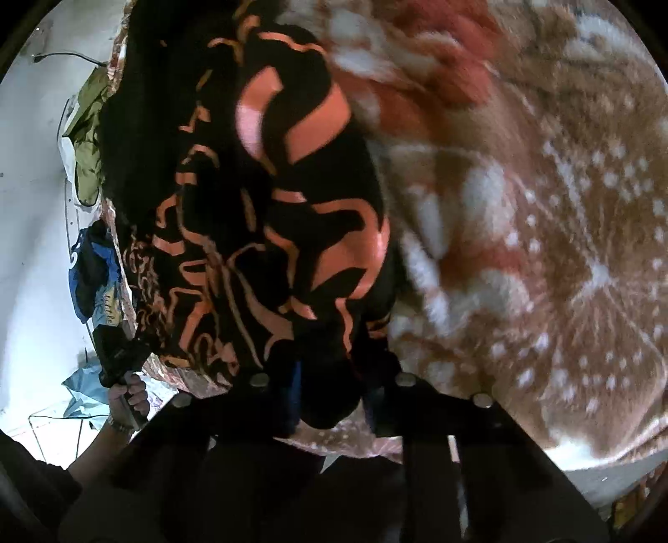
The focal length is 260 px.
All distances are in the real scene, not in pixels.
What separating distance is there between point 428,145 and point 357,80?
49mm

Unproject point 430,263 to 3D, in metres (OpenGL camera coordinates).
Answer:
(0.043, 0.004, -0.111)

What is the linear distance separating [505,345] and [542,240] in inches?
2.13

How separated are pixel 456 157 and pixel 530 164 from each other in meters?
0.037

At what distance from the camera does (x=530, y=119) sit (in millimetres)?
76

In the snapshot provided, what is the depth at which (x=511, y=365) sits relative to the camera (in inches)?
4.12

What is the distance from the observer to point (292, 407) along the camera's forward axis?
0.079 m

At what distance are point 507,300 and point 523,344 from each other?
0.028 metres

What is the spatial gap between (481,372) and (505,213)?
83 millimetres

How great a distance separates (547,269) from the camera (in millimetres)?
88

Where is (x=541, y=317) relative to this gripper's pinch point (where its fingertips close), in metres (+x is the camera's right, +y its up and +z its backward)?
(0.098, 0.014, 0.037)

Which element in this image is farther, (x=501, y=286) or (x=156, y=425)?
(x=501, y=286)

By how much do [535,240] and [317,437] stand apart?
187mm

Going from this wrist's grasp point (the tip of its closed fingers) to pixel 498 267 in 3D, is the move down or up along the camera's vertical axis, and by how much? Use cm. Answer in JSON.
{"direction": "up", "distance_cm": 3.8}

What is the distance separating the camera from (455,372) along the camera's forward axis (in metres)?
0.120

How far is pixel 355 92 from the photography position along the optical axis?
102 mm

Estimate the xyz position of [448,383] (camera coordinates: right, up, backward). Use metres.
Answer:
(0.063, -0.062, -0.122)

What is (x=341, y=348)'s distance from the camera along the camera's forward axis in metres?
0.107

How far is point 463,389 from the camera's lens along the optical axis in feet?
0.392

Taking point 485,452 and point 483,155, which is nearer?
point 485,452

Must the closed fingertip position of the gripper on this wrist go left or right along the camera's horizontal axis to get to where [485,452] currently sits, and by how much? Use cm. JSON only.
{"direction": "right", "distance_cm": 3.9}

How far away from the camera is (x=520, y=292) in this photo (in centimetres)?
9.5

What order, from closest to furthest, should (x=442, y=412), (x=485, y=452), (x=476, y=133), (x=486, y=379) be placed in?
(x=485, y=452) → (x=442, y=412) → (x=476, y=133) → (x=486, y=379)

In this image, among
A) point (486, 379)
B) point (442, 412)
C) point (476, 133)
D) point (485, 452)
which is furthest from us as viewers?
point (486, 379)

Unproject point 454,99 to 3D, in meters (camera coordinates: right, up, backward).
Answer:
(0.055, 0.080, -0.089)

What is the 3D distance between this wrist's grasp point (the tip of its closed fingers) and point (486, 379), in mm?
86

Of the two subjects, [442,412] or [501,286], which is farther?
[501,286]
